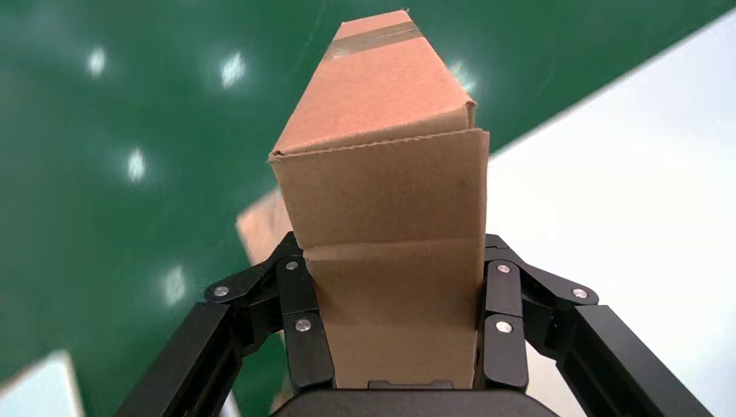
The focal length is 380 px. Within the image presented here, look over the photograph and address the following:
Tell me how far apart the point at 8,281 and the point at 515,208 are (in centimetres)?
86.2

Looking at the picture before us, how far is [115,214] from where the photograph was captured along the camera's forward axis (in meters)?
0.608

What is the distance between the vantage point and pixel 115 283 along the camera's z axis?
615 mm

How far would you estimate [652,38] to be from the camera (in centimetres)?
51.1

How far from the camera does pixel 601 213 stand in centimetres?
56.6

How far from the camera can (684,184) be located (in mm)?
528

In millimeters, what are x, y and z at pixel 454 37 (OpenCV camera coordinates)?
(135, -278, 595)

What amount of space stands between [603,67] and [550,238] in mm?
259

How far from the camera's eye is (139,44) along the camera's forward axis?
1.915ft

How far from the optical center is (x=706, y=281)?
20.62 inches

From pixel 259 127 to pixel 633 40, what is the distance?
0.541 m

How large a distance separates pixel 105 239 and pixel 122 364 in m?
0.209

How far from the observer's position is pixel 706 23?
0.504 meters

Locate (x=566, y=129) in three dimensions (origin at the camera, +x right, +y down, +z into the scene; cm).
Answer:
(30.3, -12.9, 57.6)
